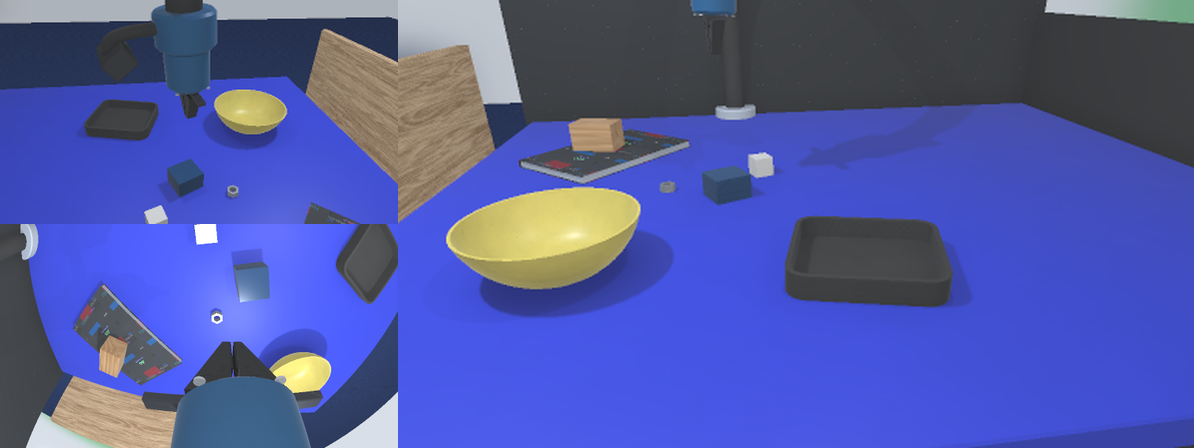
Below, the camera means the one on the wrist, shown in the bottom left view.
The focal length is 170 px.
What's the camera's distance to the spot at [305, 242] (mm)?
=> 215
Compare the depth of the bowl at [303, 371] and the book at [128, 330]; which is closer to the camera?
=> book
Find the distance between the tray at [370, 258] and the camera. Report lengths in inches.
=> 7.7
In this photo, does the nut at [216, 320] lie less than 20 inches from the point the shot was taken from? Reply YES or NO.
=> YES
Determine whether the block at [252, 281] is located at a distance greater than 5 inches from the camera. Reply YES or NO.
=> YES
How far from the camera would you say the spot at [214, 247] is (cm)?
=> 24.2
